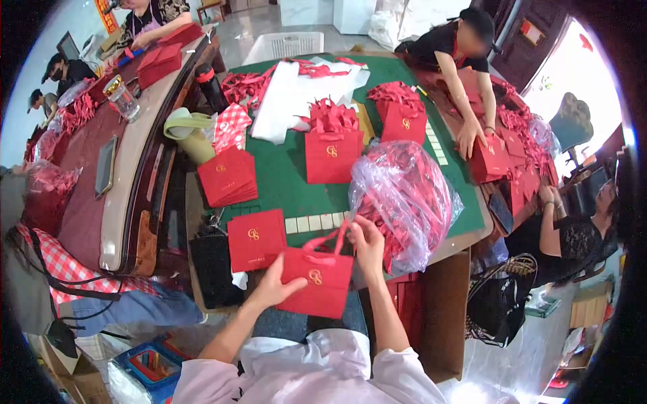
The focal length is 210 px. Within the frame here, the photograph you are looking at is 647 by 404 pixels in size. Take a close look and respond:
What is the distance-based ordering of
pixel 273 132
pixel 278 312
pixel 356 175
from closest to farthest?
pixel 356 175 < pixel 278 312 < pixel 273 132

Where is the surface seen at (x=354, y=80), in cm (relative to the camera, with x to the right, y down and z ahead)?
(15.5, -47.1, 70.6)

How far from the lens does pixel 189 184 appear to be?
570 mm

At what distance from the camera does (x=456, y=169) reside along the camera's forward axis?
577mm

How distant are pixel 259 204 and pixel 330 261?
0.265 metres

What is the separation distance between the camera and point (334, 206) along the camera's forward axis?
1.805 ft

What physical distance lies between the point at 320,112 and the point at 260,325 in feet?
2.177

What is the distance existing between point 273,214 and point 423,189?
38.9cm

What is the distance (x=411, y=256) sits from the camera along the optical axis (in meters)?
0.445

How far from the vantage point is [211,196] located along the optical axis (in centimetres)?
50.8

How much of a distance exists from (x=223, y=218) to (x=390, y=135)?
1.766 feet

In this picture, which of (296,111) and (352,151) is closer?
(352,151)

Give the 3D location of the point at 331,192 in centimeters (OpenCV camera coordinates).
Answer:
(4.6, -2.2, 56.1)

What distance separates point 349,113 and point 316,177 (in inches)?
8.92

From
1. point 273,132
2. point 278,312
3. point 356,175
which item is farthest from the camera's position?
point 273,132

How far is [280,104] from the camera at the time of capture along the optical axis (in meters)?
0.651

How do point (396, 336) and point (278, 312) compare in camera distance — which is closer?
point (396, 336)

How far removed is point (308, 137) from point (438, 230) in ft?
1.343

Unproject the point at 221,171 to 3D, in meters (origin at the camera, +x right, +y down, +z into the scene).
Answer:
(-0.255, -0.079, 0.529)

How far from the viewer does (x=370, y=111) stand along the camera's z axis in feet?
2.235

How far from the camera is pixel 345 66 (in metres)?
0.732

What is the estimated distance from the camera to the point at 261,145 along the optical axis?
0.609m
